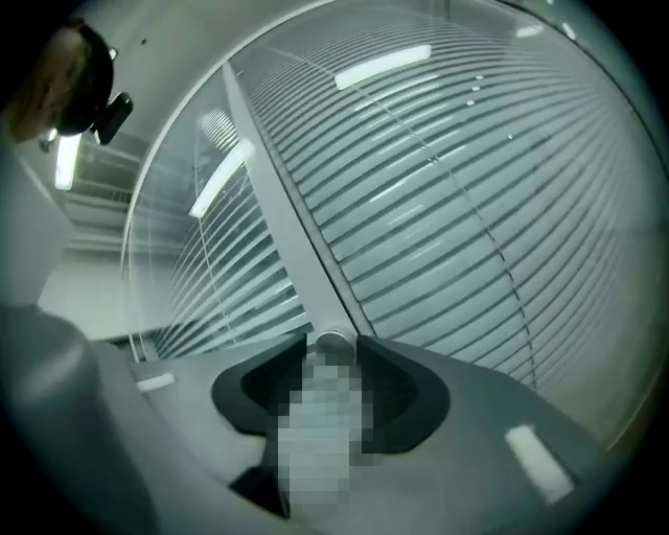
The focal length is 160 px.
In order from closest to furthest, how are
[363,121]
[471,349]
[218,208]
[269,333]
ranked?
[471,349], [363,121], [269,333], [218,208]

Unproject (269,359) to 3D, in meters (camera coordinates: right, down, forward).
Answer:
(-0.030, 0.044, 0.063)

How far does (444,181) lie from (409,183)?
0.034 meters

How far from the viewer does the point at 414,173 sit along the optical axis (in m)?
0.128

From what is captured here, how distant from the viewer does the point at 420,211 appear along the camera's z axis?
12.7 centimetres

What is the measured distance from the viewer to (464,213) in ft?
0.370

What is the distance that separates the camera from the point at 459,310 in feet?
0.376

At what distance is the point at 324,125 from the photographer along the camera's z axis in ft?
0.523

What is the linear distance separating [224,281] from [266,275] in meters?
0.093

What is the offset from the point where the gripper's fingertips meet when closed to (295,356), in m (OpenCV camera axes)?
(-0.016, 0.001, -0.024)

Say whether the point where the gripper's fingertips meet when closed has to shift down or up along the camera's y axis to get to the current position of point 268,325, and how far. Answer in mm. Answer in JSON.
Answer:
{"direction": "down", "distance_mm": 26}

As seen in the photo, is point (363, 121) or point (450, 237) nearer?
point (450, 237)

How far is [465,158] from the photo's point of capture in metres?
0.109

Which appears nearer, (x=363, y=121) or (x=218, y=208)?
(x=363, y=121)

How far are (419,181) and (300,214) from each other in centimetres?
12.6

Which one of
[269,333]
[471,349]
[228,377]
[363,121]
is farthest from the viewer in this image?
[269,333]

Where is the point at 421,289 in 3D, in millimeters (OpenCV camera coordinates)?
(77, 23, 127)

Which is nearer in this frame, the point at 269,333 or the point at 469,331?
the point at 469,331

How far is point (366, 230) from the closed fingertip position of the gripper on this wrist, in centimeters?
10.0

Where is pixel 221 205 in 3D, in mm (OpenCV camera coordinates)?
(-190, -99, 223)

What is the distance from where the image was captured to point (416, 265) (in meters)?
0.129

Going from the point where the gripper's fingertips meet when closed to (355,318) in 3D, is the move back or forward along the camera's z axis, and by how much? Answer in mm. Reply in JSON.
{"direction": "forward", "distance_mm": 40}

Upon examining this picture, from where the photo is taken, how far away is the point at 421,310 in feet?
0.415

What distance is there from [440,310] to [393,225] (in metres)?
0.088

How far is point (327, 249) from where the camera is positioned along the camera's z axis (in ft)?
0.519

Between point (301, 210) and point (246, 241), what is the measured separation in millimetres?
94

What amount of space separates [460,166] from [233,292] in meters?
0.315
